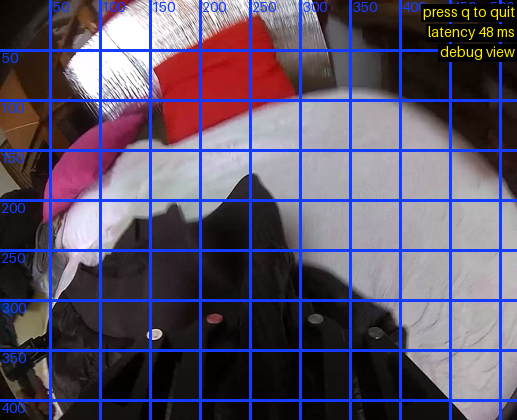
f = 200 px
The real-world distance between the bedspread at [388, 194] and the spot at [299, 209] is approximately 9.3 cm.
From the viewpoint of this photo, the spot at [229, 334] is 8.2 cm away.
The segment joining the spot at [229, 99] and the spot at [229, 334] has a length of 50.5 cm.
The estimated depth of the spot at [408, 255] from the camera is 12.9 cm.
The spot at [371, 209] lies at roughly 16.4 cm from the camera.
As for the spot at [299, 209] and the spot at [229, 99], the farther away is the spot at [229, 99].
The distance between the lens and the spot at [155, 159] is 39.1 cm.
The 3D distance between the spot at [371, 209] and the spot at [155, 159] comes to 43.5 cm.
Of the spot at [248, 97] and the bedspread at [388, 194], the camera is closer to the bedspread at [388, 194].
